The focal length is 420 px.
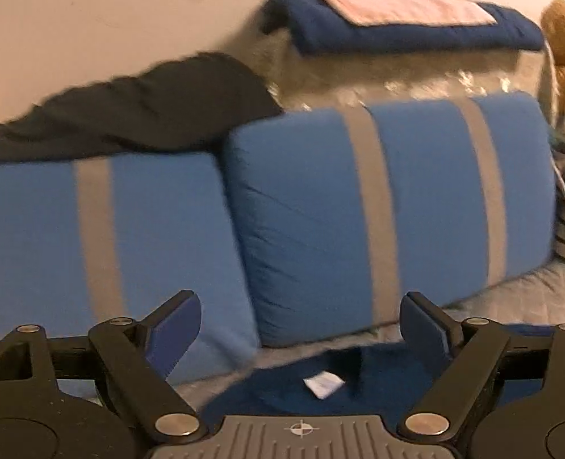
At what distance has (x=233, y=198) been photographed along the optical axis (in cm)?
55.2

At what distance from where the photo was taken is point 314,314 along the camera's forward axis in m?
0.574

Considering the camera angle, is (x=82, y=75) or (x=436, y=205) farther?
(x=82, y=75)

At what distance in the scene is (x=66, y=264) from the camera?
17.87 inches

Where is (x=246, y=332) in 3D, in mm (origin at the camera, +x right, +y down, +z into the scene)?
(-49, 138, 550)

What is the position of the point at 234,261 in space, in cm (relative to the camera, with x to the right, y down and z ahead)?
(-6.4, 4.2, 55.1)

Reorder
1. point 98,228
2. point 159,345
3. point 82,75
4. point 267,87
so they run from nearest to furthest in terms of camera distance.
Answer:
point 159,345, point 98,228, point 267,87, point 82,75

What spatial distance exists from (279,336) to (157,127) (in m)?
0.331

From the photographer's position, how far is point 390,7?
584 millimetres

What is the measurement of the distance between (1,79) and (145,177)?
18.47 inches

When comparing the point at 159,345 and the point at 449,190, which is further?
the point at 449,190

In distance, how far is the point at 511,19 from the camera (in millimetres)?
641

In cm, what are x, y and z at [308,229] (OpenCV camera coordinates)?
(3.3, 0.0, 55.2)

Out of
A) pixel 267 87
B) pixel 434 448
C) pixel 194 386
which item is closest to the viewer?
pixel 434 448

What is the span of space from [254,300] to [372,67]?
0.419 m

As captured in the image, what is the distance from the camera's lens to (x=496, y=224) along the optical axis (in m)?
0.623

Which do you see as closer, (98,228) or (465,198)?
(98,228)

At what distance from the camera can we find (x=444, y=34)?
23.68 inches

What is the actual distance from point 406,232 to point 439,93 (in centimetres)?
29.4

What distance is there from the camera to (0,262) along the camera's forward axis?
0.420 m

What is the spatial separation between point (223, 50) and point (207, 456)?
807mm

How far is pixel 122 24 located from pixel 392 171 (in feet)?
1.855

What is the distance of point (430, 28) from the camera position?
590mm
